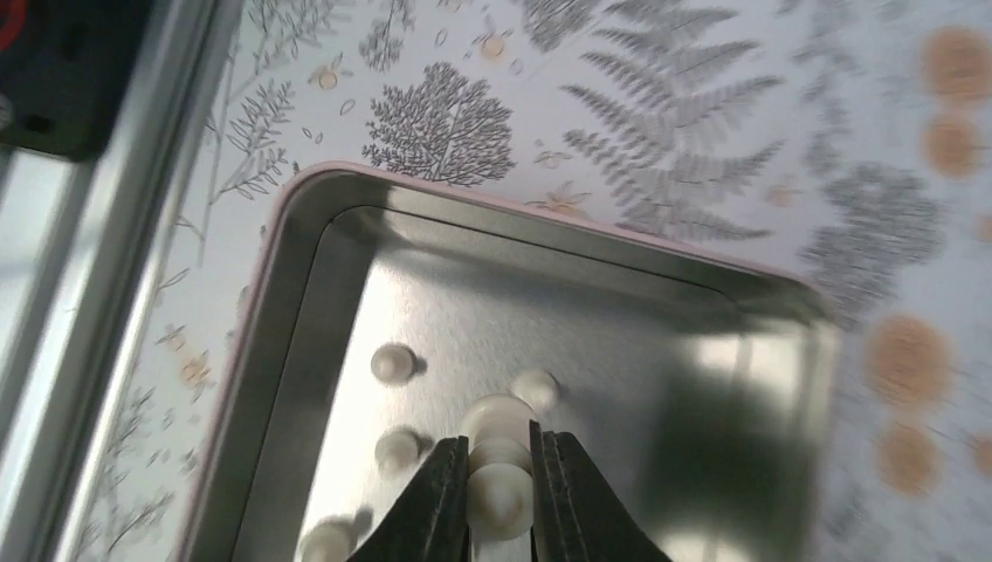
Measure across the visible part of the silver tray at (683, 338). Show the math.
Real span: about 18.8 cm
Edge pixels: (234, 355), (816, 464)
Apparent span = sqrt((816 - 234)^2 + (464 - 355)^2) = 592 px
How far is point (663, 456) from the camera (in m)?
0.202
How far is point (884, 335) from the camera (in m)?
0.221
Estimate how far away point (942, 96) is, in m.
0.236
